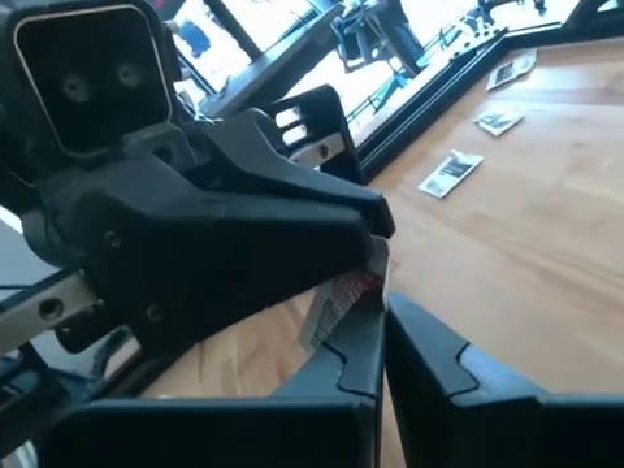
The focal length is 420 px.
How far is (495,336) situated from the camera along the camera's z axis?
0.246 metres

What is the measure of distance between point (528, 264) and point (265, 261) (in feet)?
0.725

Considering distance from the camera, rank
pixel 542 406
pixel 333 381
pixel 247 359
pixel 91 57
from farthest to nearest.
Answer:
pixel 247 359
pixel 91 57
pixel 333 381
pixel 542 406

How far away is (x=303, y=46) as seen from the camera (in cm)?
83.6

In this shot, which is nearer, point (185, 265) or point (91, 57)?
point (185, 265)

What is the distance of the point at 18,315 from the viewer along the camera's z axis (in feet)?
0.402

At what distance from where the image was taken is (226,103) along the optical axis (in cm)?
80.3

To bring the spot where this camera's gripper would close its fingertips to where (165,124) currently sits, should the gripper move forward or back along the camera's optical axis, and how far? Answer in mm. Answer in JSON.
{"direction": "forward", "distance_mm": 60}

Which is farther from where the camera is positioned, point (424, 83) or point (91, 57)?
point (424, 83)

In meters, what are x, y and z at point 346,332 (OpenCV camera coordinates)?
(0.007, 0.018, 0.079)

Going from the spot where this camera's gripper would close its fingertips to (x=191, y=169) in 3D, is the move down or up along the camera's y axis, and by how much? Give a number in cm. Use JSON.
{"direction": "up", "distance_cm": 4.0}

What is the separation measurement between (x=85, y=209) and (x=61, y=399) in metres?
0.064

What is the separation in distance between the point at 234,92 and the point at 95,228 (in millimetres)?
765

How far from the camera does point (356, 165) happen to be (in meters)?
0.208

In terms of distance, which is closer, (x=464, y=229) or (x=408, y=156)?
(x=464, y=229)

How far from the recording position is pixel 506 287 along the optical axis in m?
0.265

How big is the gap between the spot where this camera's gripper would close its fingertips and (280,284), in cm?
2.9

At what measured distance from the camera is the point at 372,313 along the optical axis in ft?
0.291

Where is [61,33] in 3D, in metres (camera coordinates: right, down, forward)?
(-0.078, -0.063, 0.139)

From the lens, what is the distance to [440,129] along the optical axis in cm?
49.5

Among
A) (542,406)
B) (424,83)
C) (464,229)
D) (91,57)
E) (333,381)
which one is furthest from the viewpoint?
(424,83)

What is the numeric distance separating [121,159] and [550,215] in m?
0.267

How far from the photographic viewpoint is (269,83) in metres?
0.813

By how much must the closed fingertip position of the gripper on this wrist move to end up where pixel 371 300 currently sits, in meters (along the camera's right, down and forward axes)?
(-0.006, -0.003, -0.012)

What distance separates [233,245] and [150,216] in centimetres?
2.5

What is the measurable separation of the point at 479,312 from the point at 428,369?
0.736ft

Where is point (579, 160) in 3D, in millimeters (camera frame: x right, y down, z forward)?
(201, -55, 299)
